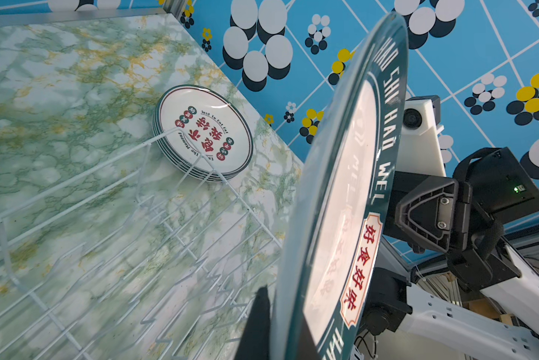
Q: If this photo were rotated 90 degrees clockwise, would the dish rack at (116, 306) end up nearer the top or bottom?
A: Top
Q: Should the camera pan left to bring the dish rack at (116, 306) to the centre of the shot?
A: Yes
